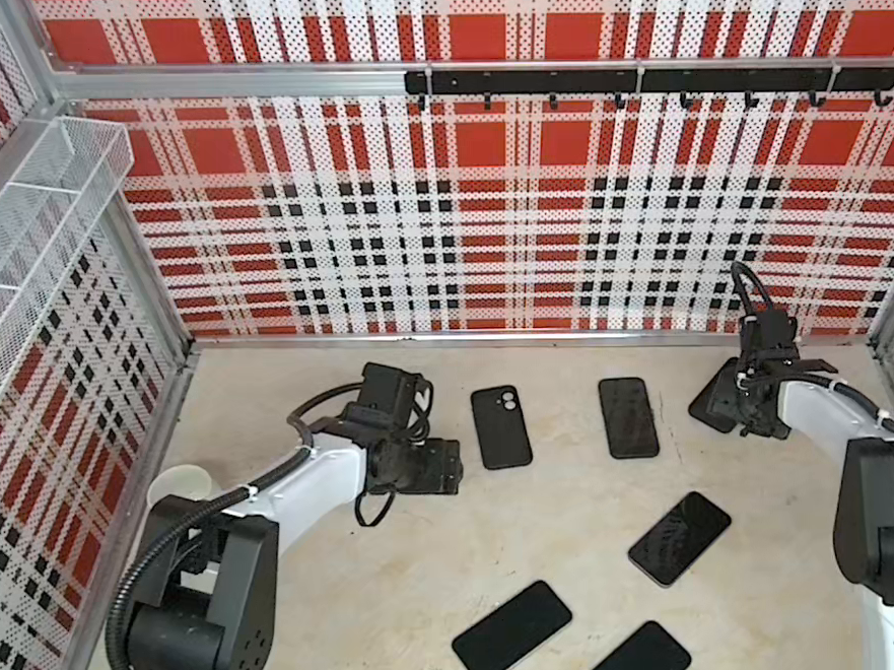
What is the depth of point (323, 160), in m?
1.03
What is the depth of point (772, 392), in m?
0.82
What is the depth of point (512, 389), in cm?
115.8
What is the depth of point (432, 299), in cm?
124.5
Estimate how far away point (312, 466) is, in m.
0.64
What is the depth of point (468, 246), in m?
1.15
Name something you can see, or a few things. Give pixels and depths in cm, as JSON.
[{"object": "black phone", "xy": [536, 612], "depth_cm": 93.0}, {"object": "black phone", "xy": [647, 659], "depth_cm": 89.5}, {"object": "black phone case", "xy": [504, 439], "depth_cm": 110.0}]
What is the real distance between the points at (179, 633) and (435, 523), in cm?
52.6
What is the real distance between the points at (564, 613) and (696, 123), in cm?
66.4
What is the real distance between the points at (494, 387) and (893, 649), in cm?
67.1
